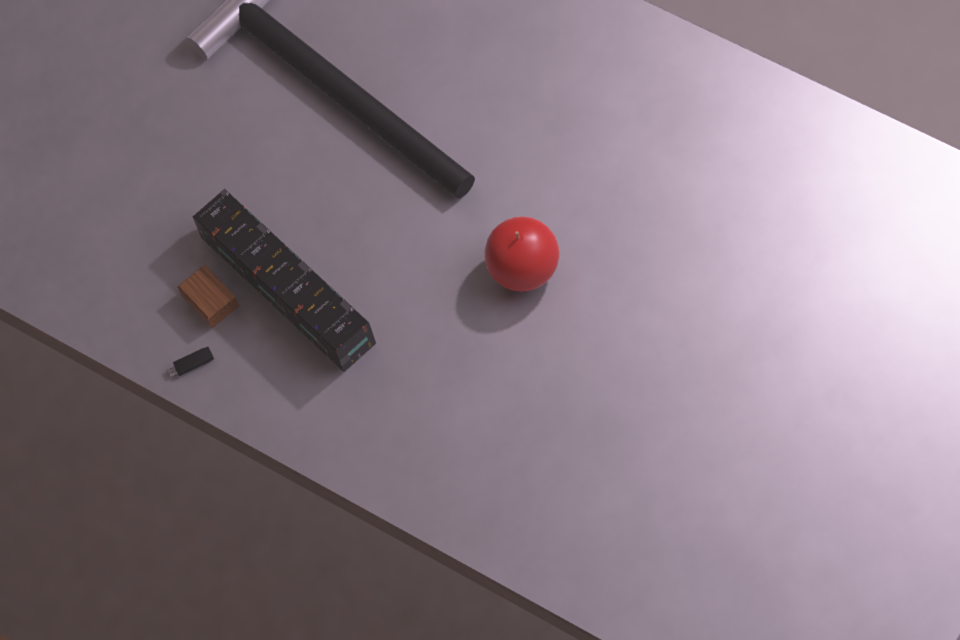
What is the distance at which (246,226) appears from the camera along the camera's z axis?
2842mm

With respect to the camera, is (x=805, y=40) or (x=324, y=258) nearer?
(x=324, y=258)

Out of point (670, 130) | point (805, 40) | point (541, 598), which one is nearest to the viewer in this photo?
point (541, 598)

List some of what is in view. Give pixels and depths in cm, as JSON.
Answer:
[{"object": "block", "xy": [208, 296], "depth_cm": 284.2}]

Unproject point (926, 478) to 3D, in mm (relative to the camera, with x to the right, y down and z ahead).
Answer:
(371, 132, 2712)

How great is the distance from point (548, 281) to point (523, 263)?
56mm

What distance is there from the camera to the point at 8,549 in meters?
3.469

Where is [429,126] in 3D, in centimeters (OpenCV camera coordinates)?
(-4.5, -17.3, 291.5)

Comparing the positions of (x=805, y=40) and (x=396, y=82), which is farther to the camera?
(x=805, y=40)

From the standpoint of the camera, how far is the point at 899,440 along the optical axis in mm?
2730

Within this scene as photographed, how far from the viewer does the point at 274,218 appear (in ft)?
9.490

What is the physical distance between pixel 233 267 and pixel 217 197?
0.064m

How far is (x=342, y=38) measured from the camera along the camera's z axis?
296.5 centimetres

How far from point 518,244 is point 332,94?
0.829ft

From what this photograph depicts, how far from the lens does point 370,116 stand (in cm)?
289.9

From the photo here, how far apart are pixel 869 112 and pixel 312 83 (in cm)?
49.9

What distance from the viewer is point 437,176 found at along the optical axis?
2869mm

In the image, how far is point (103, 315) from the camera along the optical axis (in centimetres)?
287.0
